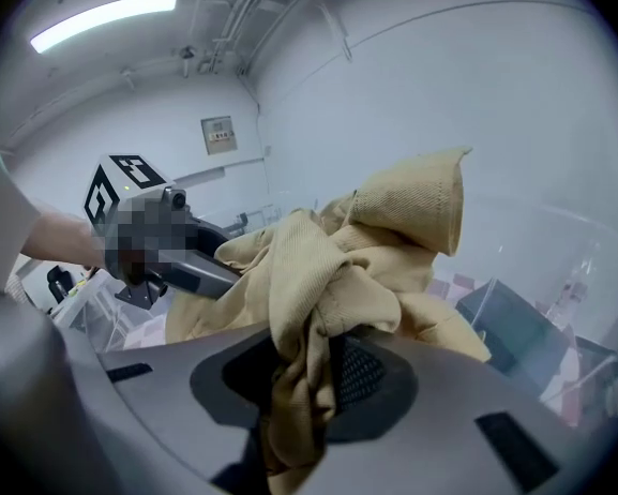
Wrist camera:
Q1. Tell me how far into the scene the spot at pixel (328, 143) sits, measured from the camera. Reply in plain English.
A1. In this image, the depth of the spot at pixel (328, 143) is roughly 143.3 centimeters.

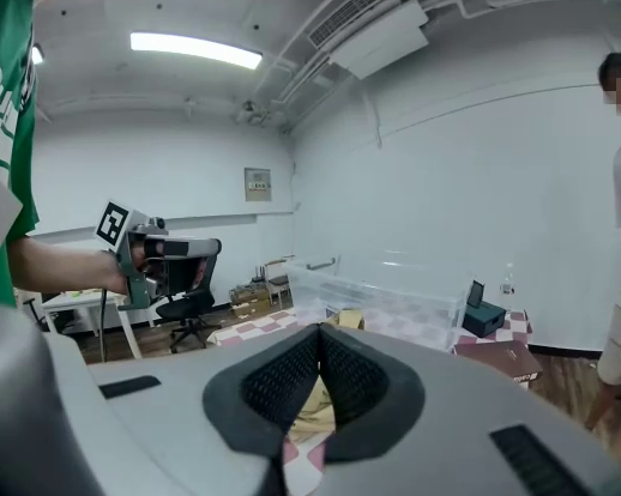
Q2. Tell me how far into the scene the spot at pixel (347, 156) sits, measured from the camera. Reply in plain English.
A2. In this image, the depth of the spot at pixel (347, 156) is roughly 213.7 centimeters.

